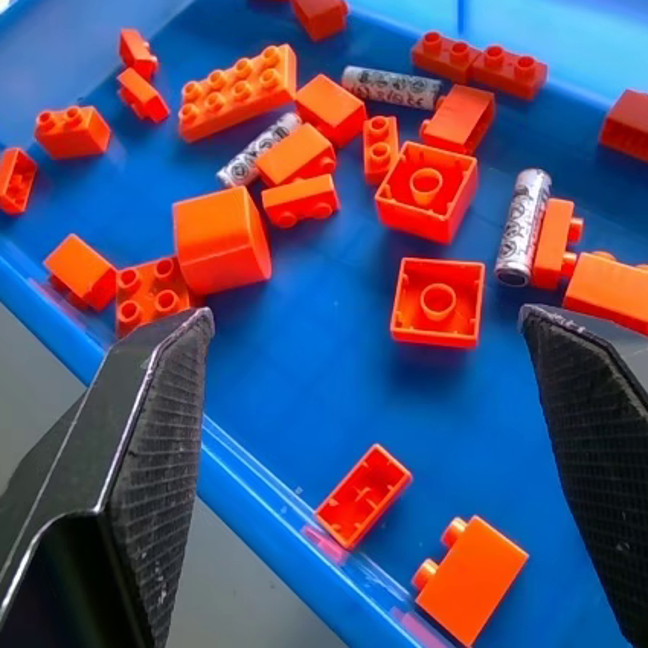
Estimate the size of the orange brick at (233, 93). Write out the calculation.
Actual size: about 6.0 cm
Edges: (179, 116), (294, 68)
Apparent size = sqrt((294 - 179)^2 + (116 - 68)^2) = 125 px
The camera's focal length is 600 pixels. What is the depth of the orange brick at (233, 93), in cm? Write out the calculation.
Distance = focal length * actual size / apparent size = 600 * 6.0 / 125 = 28.8 cm
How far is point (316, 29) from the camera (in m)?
0.297
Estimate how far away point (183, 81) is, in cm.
31.5
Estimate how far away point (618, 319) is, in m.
0.188
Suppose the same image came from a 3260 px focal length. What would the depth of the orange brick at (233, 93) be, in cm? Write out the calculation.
Distance = focal length * actual size / apparent size = 3260 * 6.0 / 125 = 156.5 cm
